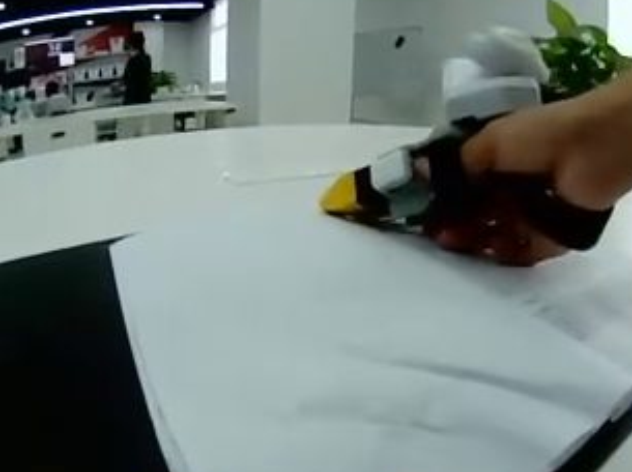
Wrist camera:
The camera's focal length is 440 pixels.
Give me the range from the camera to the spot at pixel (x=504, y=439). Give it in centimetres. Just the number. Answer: 13.2
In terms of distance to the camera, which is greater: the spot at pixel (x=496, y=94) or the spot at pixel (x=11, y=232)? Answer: spot at pixel (x=11, y=232)
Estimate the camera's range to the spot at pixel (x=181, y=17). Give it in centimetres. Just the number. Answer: 619.6
